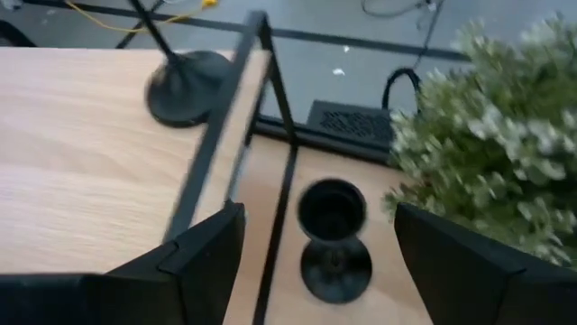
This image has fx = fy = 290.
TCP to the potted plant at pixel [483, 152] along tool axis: 3.3 cm
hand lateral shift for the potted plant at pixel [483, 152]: right by 8.0 cm
